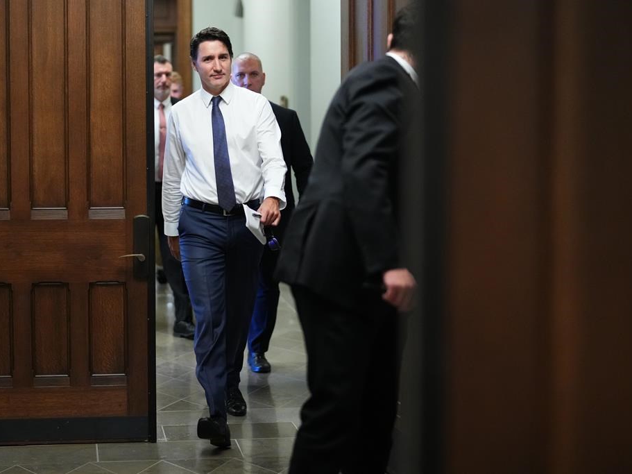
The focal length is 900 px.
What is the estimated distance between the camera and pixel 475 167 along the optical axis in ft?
2.78

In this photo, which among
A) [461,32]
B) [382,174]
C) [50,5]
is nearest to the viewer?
[461,32]

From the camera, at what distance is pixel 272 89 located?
965 centimetres

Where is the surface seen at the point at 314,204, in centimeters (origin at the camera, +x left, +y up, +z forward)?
(0, 8, 227)

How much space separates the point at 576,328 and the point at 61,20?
10.5 ft

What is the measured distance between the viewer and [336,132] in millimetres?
2258

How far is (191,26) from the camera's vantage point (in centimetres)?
1136

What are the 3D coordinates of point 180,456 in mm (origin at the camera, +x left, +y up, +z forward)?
(552, -893, 3637)

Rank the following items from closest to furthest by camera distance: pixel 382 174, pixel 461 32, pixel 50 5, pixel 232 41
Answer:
pixel 461 32 < pixel 382 174 < pixel 50 5 < pixel 232 41

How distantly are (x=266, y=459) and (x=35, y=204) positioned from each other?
141cm

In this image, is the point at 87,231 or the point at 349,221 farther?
the point at 87,231

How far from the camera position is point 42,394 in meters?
3.76

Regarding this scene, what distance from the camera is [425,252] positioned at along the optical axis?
0.86m

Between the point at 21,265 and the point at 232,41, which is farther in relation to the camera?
the point at 232,41

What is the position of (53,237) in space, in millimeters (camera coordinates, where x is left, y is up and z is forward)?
(1086, 0, 3704)

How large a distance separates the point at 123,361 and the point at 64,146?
3.08 feet

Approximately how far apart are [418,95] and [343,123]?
4.45 feet

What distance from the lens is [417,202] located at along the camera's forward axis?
853 millimetres

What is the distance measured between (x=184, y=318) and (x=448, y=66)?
5616 mm

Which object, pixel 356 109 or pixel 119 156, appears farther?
pixel 119 156

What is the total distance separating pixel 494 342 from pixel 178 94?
299 inches

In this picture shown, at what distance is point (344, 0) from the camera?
3812 millimetres

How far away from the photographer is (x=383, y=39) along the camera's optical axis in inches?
126
